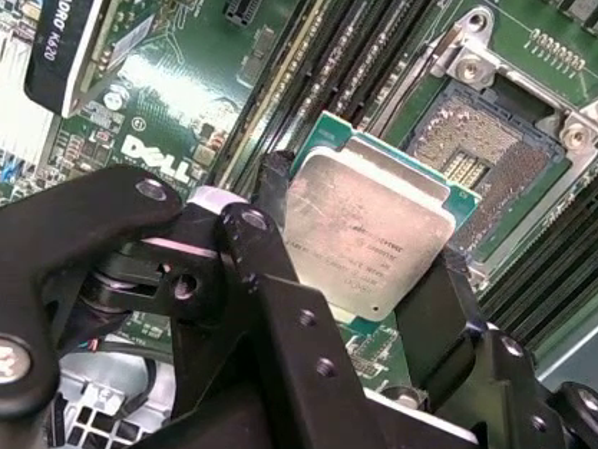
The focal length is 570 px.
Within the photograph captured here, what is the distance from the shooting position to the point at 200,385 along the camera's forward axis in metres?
0.10

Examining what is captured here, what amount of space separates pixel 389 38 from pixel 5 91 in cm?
12.8

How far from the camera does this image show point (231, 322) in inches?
3.84

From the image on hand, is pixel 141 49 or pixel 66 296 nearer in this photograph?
pixel 66 296

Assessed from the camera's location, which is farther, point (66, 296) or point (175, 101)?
point (175, 101)

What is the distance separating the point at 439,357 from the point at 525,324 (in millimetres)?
126

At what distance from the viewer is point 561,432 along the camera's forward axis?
0.312 ft

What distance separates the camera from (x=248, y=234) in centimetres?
11.2

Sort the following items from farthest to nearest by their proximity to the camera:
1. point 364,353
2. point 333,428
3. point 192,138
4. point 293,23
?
point 364,353
point 192,138
point 293,23
point 333,428

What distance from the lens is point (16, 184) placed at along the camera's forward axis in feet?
0.73

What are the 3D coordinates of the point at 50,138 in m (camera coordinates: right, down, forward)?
(-0.088, -0.030, 0.206)

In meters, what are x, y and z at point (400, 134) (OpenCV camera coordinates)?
(0.036, -0.031, 0.200)

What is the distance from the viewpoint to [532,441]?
89 millimetres

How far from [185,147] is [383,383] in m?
0.14

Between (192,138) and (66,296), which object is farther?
(192,138)

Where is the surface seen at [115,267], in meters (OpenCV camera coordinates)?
(-0.033, 0.008, 0.104)

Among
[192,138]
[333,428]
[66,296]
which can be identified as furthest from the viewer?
[192,138]

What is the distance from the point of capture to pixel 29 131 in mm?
202

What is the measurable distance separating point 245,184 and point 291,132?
2.7 cm

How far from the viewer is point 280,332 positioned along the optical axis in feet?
0.27

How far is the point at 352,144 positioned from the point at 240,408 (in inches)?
3.27

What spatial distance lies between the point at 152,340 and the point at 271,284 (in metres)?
0.18

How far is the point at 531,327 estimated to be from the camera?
0.794ft
